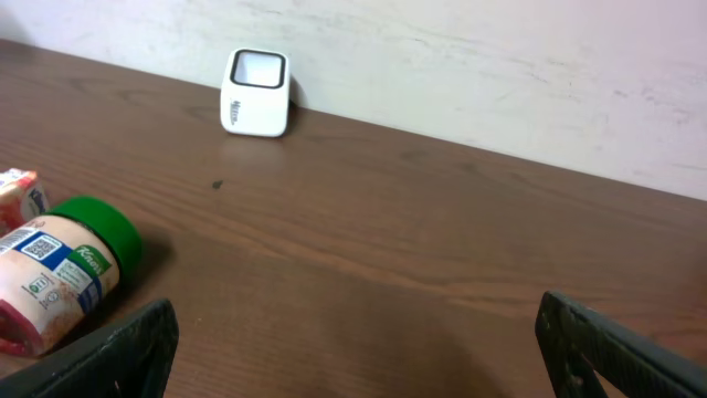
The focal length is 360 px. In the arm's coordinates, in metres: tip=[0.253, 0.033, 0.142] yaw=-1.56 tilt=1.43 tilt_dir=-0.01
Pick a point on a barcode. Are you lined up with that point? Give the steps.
Barcode: pixel (20, 233)
Where the gripper would land if lowered vertically: below the picture
Offset right in the picture ≈ -0.185 m
Offset up in the picture ≈ 0.102 m
Picture right, in the arm's axes = (cos(yaw), sin(yaw)) = (cos(-1.56), sin(-1.56)) = (0.011, -1.000)
Picture up, in the arm's axes = (-sin(yaw), cos(yaw)) = (1.000, 0.011)
Move = offset right × picture right + offset up × picture up = -0.185 × (0.011, -1.000) + 0.102 × (1.000, 0.011) = (0.100, 0.186) m
New position = tip + move = (0.253, 0.033) + (0.100, 0.186) = (0.353, 0.219) m
Length of the move = √(0.100² + 0.186²) = 0.211 m
Lined up (within 0.02 m)? 0.211 ≥ 0.02, so no
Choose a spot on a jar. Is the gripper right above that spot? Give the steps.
Jar: pixel (72, 252)
Where the gripper would land if lowered vertically: below the picture
Offset right in the picture ≈ -0.157 m
Offset up in the picture ≈ 0.100 m
Picture right, in the arm's axes = (cos(yaw), sin(yaw)) = (cos(-1.56), sin(-1.56)) = (0.011, -1.000)
Picture up, in the arm's axes = (-sin(yaw), cos(yaw)) = (1.000, 0.011)
Move = offset right × picture right + offset up × picture up = -0.157 × (0.011, -1.000) + 0.100 × (1.000, 0.011) = (0.098, 0.158) m
New position = tip + move = (0.253, 0.033) + (0.098, 0.158) = (0.351, 0.191) m
Length of the move = √(0.098² + 0.158²) = 0.186 m
Lined up (within 0.02 m)? 0.186 ≥ 0.02, so no
